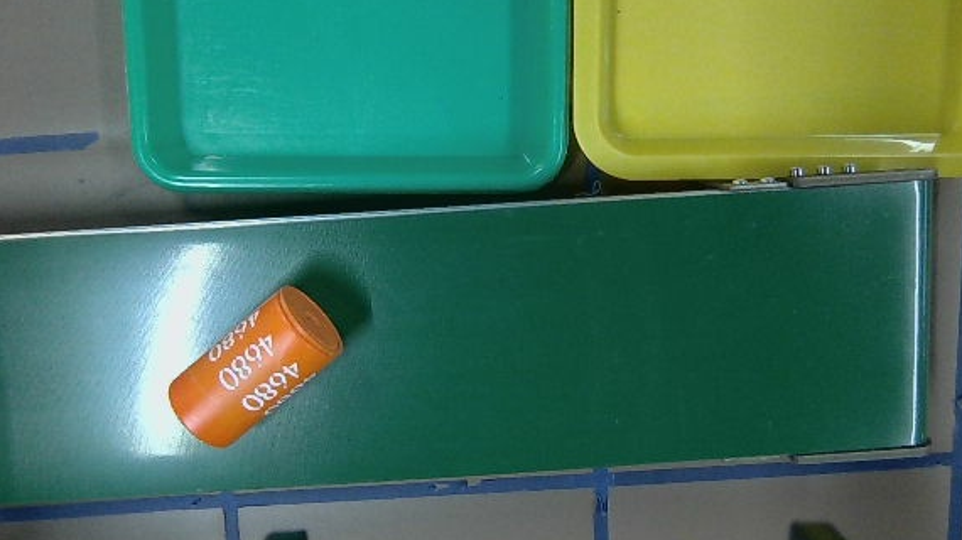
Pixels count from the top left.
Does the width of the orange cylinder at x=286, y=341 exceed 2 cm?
yes
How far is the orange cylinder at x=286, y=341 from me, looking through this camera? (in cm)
39.8 cm
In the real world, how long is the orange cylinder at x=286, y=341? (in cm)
9.1 cm
